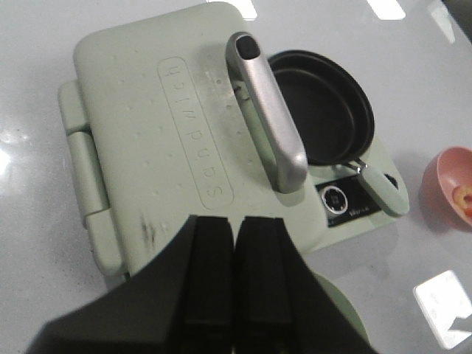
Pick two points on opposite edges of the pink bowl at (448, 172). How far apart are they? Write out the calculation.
Physical size ≈ 10.7 cm
Opposite edges: (446, 149), (446, 222)
Apparent size = 222 - 149 = 73 px
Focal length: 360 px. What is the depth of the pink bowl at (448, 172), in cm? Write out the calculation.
Depth = focal length × physical size / apparent size = 360 × 10.7 / 73 = 52.8 cm
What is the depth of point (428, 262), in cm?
50.5
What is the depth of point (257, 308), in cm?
7.6
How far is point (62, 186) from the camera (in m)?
0.381
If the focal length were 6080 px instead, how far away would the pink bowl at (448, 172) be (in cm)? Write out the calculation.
Depth = focal length × physical size / apparent size = 6080 × 10.7 / 73 = 891.2 cm
